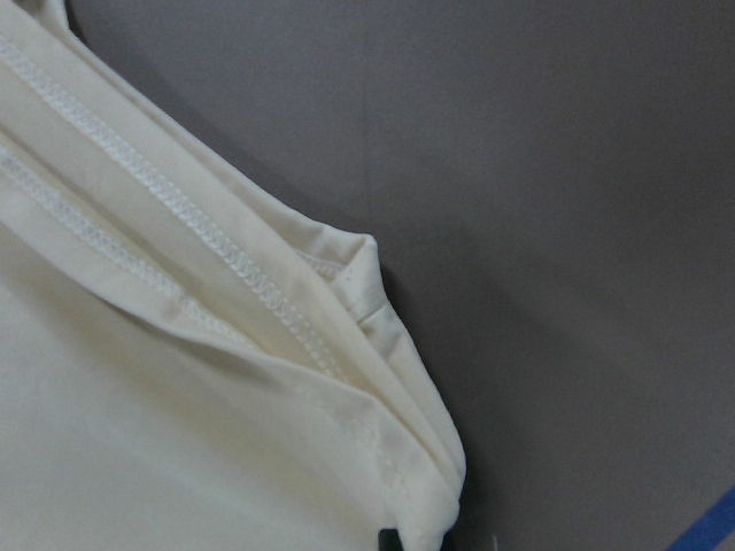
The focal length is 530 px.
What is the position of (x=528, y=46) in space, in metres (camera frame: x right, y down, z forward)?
(0.053, -0.076, 0.177)

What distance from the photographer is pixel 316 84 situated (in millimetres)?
185

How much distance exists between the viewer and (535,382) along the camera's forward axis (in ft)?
0.583

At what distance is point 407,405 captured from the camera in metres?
0.168

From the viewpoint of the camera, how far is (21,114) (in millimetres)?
191

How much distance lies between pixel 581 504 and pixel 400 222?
0.369 feet

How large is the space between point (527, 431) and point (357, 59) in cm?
13.9

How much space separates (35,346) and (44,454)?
0.039 metres

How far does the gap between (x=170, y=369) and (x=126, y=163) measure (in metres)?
0.074

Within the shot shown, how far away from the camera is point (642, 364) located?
0.174 meters

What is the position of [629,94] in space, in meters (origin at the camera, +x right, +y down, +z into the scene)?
(0.085, -0.059, 0.173)

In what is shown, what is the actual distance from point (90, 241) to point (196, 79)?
6.8cm

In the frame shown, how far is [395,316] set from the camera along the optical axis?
7.01 inches

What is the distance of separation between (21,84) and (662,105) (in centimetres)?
22.3

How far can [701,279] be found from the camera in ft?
0.563

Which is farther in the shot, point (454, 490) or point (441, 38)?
point (441, 38)

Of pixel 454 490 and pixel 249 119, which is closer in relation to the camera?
pixel 454 490

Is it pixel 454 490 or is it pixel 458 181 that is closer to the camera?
pixel 454 490

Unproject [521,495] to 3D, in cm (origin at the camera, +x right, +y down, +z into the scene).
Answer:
(5.2, 7.5, 17.9)

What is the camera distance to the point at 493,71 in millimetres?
178

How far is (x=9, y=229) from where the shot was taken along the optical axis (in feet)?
0.622
